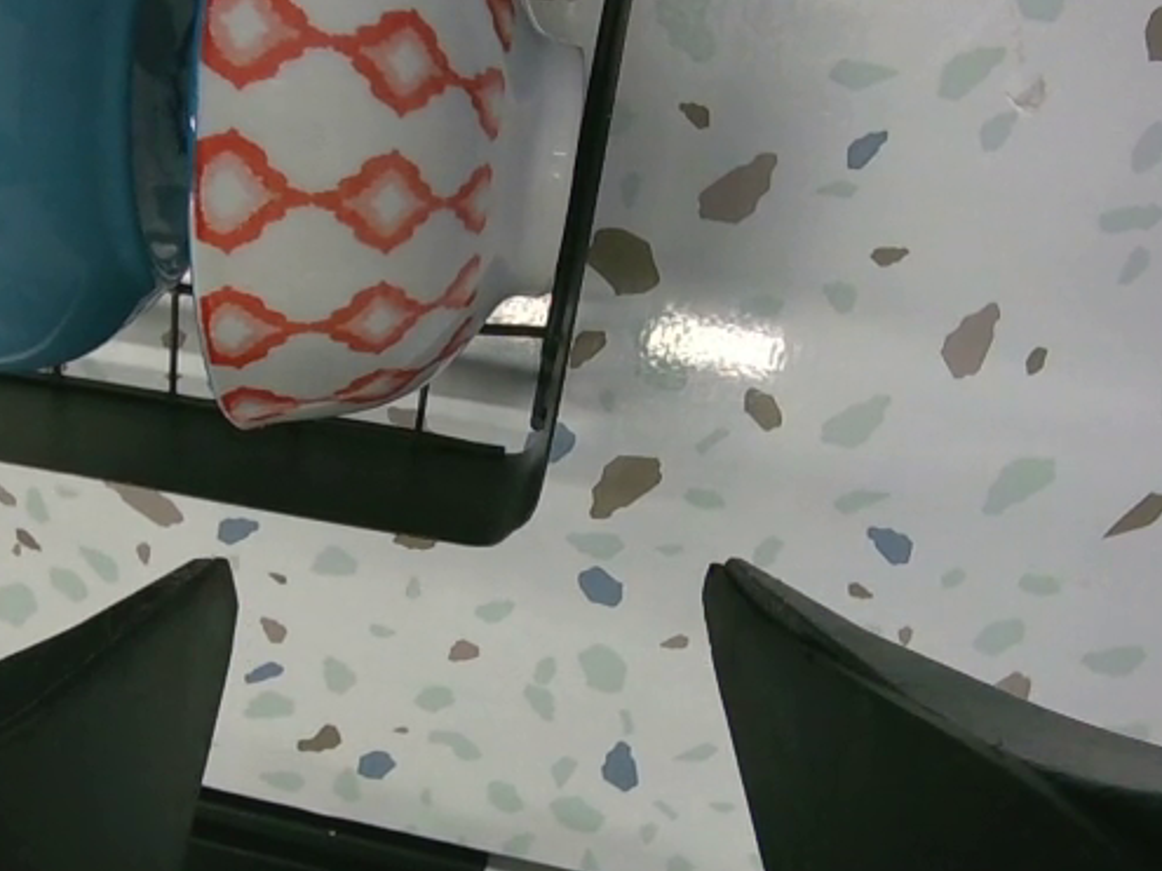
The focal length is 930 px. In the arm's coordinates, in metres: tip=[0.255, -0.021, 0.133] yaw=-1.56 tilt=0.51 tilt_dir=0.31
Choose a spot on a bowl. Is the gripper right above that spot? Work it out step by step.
Bowl: at (390, 104)
Going straight down, the gripper lands at: (539, 365)
Offset right in the image: about -0.013 m
Offset up in the image: about 0.071 m
Image right, in the arm's axes = (cos(yaw), sin(yaw)) = (cos(-1.56), sin(-1.56)) = (0.011, -1.000)
Image up, in the arm's axes = (-sin(yaw), cos(yaw)) = (1.000, 0.011)
Move = offset right * image right + offset up * image up = -0.013 * (0.011, -1.000) + 0.071 * (1.000, 0.011) = (0.071, 0.014) m
Target = tip + move = (0.255, -0.021) + (0.071, 0.014) = (0.326, -0.007) m
Length of the move = sqrt(0.071^2 + 0.014^2) = 0.072 m
Lined up (within 0.02 m)? 0.072 >= 0.02, so no
